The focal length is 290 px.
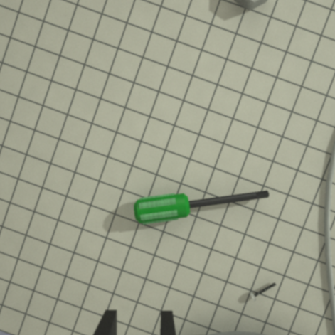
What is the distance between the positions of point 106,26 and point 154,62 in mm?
48

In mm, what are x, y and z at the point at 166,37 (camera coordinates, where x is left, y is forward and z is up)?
(1, 230, 104)

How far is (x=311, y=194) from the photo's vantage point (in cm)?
23.5

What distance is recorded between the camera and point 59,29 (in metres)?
0.230

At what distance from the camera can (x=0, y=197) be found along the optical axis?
9.35 inches

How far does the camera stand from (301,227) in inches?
9.31

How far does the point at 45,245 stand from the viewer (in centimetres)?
23.9

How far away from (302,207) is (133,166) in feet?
0.470

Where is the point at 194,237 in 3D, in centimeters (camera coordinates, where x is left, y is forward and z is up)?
(-2.2, 23.8, -5.8)

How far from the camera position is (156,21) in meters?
0.230

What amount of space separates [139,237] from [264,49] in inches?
7.23

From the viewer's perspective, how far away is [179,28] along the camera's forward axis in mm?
230

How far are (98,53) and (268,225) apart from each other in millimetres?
198

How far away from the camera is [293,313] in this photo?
240mm

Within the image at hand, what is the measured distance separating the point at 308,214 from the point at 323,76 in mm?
112

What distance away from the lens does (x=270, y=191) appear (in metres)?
0.235

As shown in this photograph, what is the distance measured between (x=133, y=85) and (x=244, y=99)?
91 mm

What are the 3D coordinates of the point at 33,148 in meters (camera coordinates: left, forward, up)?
(0.111, 0.235, 0.016)
